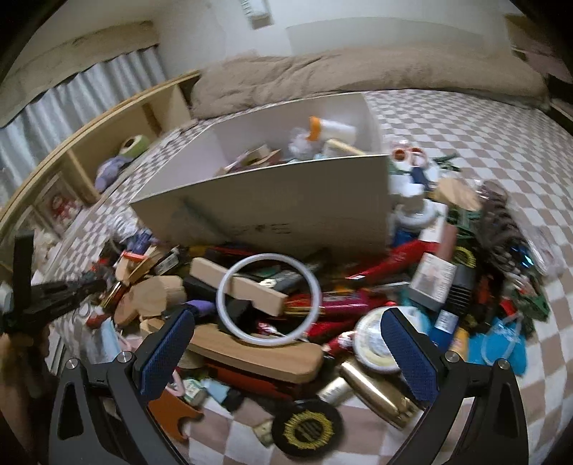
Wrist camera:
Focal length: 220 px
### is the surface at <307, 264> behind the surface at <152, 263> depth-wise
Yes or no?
no

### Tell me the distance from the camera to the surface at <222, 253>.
about 22 cm

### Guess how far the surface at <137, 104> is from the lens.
about 73 cm

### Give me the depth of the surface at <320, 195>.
about 17 cm

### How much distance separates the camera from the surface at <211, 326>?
about 18 cm

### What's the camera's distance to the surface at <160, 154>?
about 76 cm

